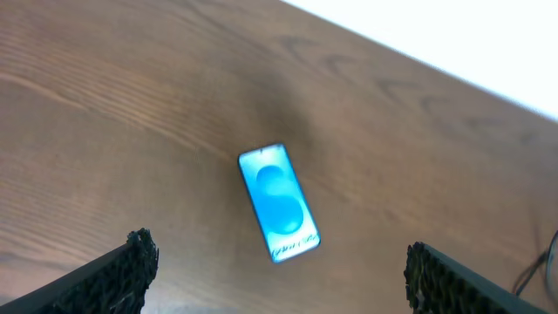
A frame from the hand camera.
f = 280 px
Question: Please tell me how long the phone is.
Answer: I make the phone about 158mm.

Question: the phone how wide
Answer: Close to 73mm.

